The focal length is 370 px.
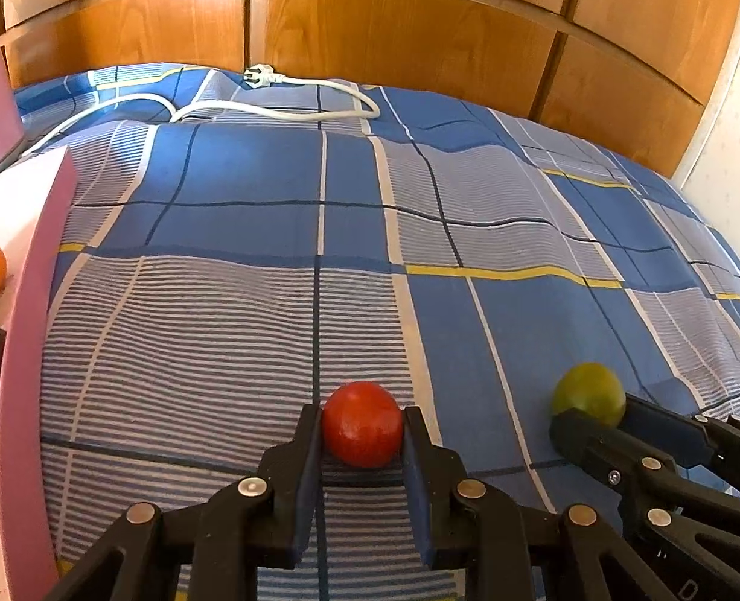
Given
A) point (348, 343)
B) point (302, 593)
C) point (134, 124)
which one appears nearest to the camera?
point (302, 593)

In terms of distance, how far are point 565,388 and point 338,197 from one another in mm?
163

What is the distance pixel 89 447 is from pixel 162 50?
1.440 feet

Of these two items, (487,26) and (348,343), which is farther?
(487,26)

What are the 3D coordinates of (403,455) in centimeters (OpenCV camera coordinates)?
(1.0, 4.7, 10.5)

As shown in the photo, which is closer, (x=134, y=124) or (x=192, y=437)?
(x=192, y=437)

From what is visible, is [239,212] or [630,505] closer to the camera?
[630,505]

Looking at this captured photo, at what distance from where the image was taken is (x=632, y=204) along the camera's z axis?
312mm

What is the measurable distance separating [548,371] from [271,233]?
0.507ft

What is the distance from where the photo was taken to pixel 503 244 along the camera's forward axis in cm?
21.8

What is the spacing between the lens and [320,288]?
169 mm

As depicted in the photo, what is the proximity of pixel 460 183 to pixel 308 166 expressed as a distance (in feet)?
0.355

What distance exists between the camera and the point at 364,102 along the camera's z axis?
33.8 cm

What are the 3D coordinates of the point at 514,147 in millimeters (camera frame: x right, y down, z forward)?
(145, -155, 331)

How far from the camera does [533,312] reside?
181mm

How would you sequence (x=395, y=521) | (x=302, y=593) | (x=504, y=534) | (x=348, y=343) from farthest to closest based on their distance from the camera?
(x=348, y=343) → (x=395, y=521) → (x=302, y=593) → (x=504, y=534)

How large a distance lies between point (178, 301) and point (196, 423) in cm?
6.1

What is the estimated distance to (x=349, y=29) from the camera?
13.49 inches

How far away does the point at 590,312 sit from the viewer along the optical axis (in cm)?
18.8

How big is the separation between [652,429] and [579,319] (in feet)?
0.267

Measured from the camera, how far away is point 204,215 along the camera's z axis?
0.631 ft

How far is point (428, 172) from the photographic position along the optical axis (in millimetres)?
252

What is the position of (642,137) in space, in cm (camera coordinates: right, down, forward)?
(46.4, -28.3, 46.0)
